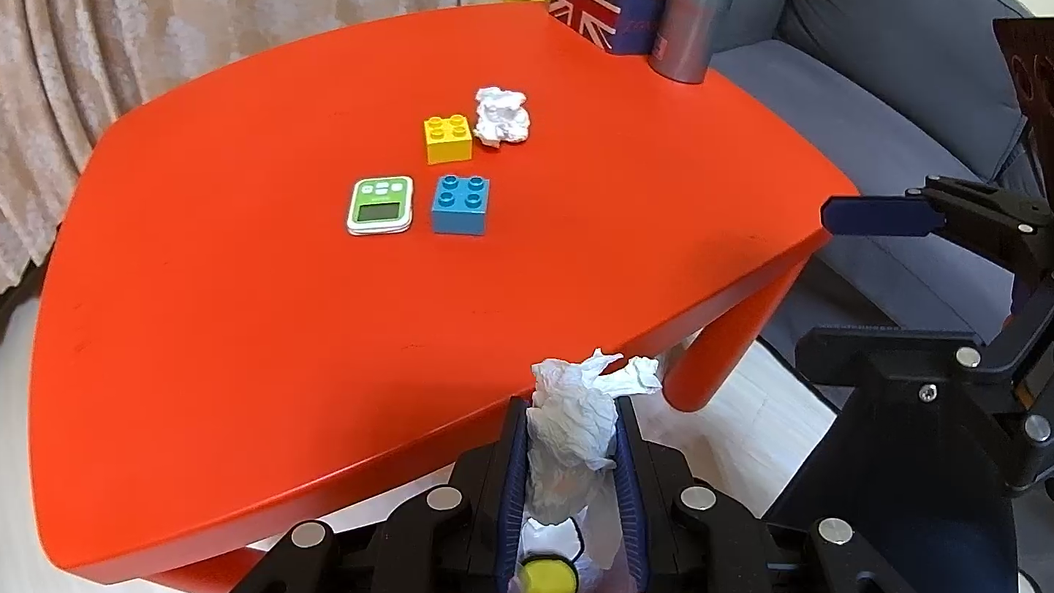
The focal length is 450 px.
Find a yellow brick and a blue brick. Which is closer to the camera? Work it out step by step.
Yellow brick: at (449, 136), depth ≈ 28.7 cm
Blue brick: at (461, 198), depth ≈ 25.1 cm
Depths: 25.1 < 28.7
Answer: blue brick
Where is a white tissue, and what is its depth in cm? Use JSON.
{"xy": [501, 119], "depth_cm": 30.3}
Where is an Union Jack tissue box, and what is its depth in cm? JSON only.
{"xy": [615, 10], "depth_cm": 42.0}
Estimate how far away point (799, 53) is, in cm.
80.3
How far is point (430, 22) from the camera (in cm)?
46.6
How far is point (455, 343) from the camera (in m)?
0.216
